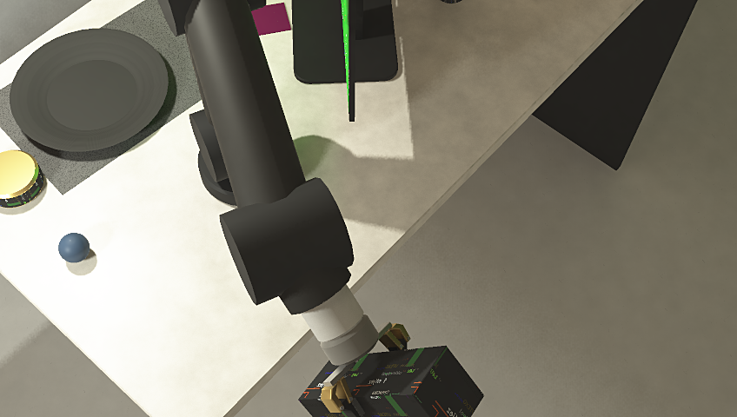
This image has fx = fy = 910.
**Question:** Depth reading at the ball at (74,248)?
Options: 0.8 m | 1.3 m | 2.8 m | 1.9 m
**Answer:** 1.3 m

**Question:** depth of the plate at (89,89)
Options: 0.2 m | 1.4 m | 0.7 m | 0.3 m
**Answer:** 1.4 m

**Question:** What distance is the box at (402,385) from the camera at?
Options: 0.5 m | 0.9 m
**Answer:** 0.9 m

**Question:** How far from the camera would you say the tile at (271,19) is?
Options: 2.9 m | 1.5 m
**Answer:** 1.5 m

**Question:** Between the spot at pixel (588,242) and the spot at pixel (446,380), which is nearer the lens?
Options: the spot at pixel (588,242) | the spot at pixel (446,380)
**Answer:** the spot at pixel (446,380)

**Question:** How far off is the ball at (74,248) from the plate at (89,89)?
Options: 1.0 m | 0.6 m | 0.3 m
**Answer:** 0.3 m

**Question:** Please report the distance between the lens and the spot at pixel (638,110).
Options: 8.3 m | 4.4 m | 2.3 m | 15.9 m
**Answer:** 2.3 m

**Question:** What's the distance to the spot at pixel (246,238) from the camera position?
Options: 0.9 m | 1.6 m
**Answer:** 0.9 m

